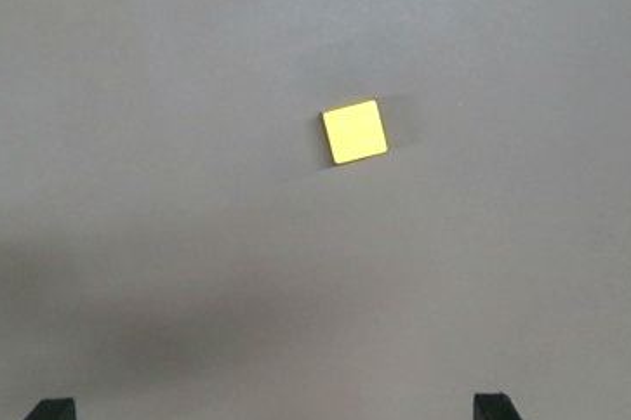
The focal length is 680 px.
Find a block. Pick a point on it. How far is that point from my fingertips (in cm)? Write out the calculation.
Where the fingertips would meet: pixel (276, 408), depth: about 16.4 cm
Block: pixel (355, 129), depth: about 62.8 cm
Forward = object depth - fingertip depth = 62.8 - 16.4 = 46.4 cm
Right of the fingertips: about 4.3 cm
Down from the fingertips: about -9.2 cm
Distance = sqrt(forward^2 + right^2 + down^2) = sqrt(46.4^2 + 4.3^2 + (-9.2)^2) = 47.5 cm
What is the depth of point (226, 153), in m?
0.666
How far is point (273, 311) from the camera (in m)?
0.689
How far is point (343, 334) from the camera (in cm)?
69.4
